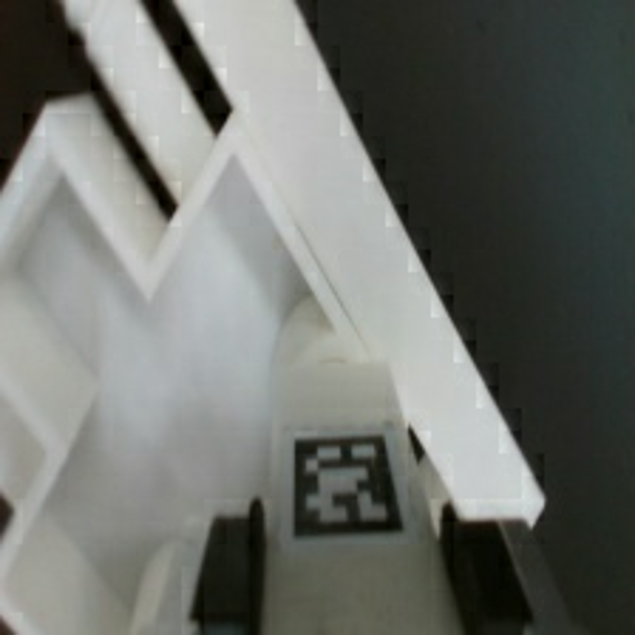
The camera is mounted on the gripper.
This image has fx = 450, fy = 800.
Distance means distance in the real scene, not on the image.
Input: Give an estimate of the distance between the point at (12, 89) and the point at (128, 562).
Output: 3.7 inches
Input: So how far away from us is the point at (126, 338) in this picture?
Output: 5.8 inches
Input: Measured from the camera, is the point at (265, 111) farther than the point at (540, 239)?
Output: Nope
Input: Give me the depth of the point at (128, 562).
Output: 6.3 inches
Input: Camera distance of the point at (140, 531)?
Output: 6.3 inches
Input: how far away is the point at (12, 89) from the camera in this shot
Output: 5.2 inches
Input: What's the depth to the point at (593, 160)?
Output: 6.3 inches
